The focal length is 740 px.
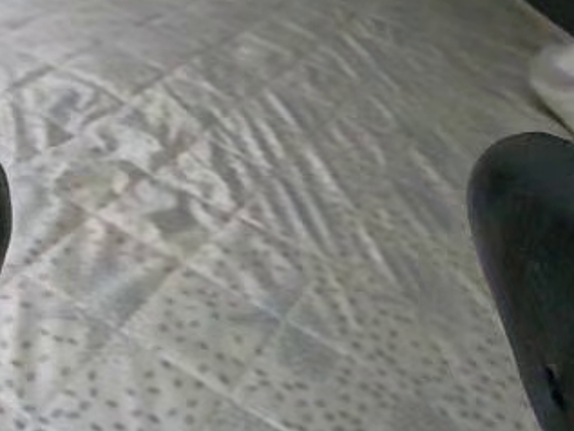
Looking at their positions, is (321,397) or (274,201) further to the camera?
(274,201)

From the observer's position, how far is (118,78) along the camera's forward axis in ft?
2.731

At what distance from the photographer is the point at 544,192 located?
0.289 feet

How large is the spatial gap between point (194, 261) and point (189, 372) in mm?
118

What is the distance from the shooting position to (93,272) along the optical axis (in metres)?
0.598

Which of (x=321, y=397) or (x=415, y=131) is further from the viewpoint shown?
(x=415, y=131)

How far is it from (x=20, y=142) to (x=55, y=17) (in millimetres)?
274

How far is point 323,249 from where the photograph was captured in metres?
0.712

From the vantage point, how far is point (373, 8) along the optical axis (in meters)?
1.243

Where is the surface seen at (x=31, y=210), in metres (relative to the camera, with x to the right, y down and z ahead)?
(-0.226, -0.003, 0.629)

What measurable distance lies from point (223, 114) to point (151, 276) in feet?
0.927

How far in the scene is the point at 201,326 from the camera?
0.591m

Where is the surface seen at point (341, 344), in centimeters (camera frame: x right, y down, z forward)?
(4.2, 10.5, 62.5)

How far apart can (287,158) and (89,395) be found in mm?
379

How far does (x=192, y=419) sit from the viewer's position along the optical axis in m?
0.525

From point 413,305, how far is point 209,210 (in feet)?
0.673

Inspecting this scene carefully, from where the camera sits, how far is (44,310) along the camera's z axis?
1.816ft

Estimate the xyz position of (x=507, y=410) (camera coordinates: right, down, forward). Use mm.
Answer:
(173, 154, 630)

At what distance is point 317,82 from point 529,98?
0.360 metres

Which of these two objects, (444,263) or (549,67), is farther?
(549,67)

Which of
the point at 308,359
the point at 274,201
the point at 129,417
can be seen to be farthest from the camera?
the point at 274,201

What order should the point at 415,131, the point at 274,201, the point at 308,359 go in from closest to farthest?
the point at 308,359
the point at 274,201
the point at 415,131

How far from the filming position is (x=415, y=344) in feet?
2.135
